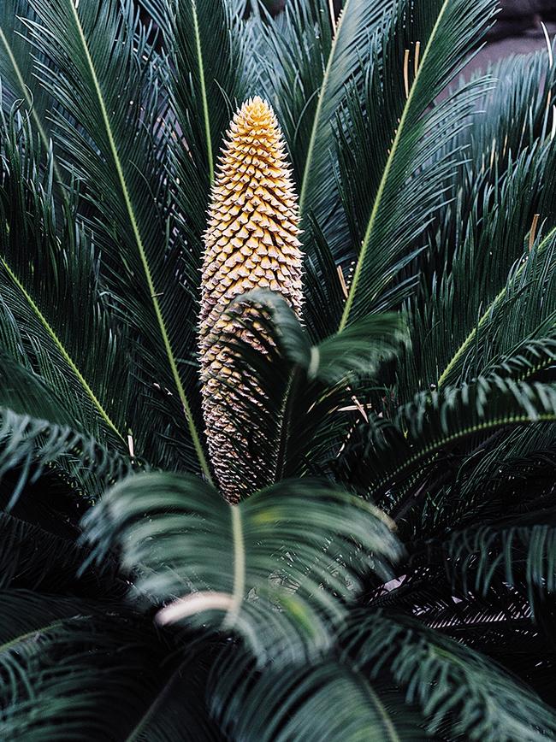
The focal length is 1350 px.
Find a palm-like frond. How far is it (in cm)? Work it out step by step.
Position in the image: (245, 556)
Endpoints: (85, 530), (386, 574)
Span in the image = √((386 - 85)² + (574 - 530)²) = 304 px
Actual span ≈ 23.3 cm
Depth = focal length × actual span / span in the image = 1350 × 23.3 / 304 = 103.5 cm
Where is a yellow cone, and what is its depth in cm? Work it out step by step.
Position in the image: (244, 262)
Endpoints: (227, 497), (264, 104)
Span in the image = √((264 - 227)² + (497 - 104)²) = 395 px
Actual span ≈ 44.7 cm
Depth = focal length × actual span / span in the image = 1350 × 44.7 / 395 = 152.8 cm
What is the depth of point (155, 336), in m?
1.707
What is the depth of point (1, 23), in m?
1.845
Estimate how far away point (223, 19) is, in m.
1.825
